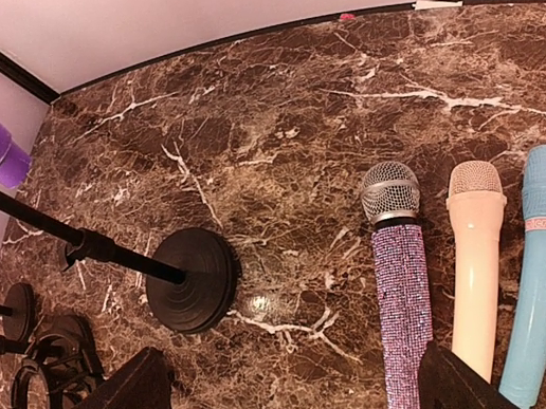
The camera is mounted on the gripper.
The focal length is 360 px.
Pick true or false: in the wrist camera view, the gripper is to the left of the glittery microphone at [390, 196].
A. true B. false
A
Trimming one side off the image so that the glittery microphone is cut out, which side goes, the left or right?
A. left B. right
B
